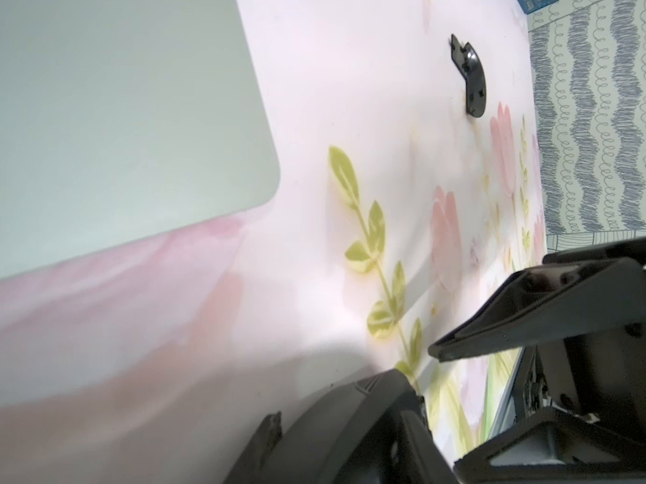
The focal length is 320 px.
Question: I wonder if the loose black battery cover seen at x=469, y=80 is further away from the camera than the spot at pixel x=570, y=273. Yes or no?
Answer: yes

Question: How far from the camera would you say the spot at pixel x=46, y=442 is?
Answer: 6.2 centimetres

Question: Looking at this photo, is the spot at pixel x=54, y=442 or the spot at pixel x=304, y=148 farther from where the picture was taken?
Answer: the spot at pixel x=304, y=148

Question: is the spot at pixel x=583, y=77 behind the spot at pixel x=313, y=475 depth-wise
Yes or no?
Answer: yes

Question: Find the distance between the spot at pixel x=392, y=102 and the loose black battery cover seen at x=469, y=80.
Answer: 13.3 centimetres

